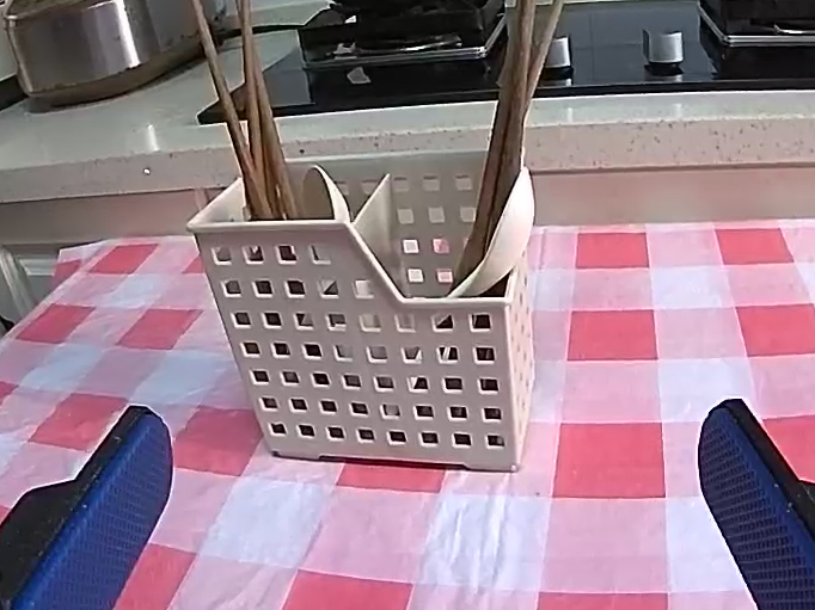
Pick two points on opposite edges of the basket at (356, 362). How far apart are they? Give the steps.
True span ~ 16.0 cm
Edge pixels: (355, 160), (369, 458)
Span in pixels = sqrt((369 - 355)**2 + (458 - 160)**2) = 298 px
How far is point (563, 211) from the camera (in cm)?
60.8
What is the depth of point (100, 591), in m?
0.08
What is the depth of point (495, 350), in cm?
33.1
